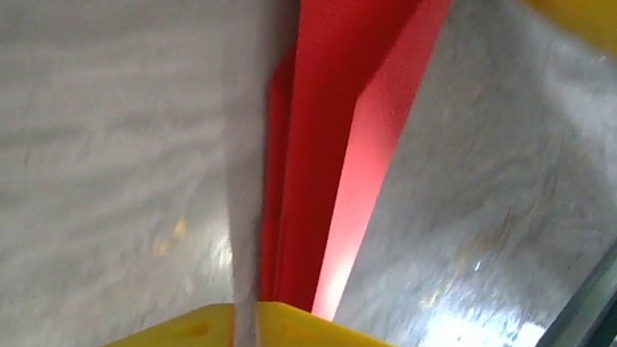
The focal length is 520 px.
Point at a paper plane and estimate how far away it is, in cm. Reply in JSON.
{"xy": [365, 69], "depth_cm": 15.7}
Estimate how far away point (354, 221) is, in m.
0.163
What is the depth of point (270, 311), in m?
0.084
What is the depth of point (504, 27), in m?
0.238
